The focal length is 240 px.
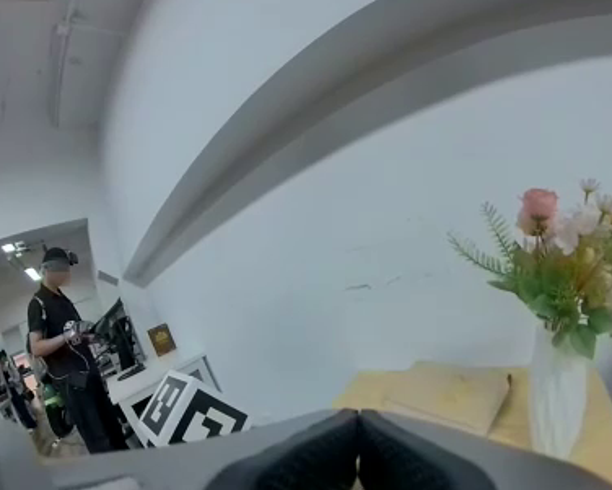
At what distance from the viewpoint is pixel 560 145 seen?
29.2 cm

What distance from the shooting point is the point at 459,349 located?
45.3cm

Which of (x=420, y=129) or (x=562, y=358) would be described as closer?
(x=562, y=358)

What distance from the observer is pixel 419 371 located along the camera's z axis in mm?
457

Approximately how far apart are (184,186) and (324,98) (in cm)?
59.8

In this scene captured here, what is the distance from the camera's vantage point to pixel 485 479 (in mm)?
33

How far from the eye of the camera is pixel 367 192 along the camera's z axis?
57.5cm

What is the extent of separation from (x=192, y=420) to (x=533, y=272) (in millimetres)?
330

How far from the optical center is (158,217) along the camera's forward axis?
1.122 metres

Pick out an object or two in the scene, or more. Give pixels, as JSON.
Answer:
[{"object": "person", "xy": [61, 350]}]

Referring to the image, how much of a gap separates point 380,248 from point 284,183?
359 mm

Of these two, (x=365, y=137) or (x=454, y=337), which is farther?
(x=365, y=137)

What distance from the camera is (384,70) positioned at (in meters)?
0.505

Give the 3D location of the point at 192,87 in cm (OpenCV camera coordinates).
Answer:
(-38.3, -52.0, 75.6)

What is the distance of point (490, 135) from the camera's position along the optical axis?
0.379 metres

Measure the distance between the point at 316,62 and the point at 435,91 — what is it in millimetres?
257

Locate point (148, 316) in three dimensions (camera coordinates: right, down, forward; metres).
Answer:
(-1.582, 0.645, 2.259)

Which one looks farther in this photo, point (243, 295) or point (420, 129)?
point (243, 295)
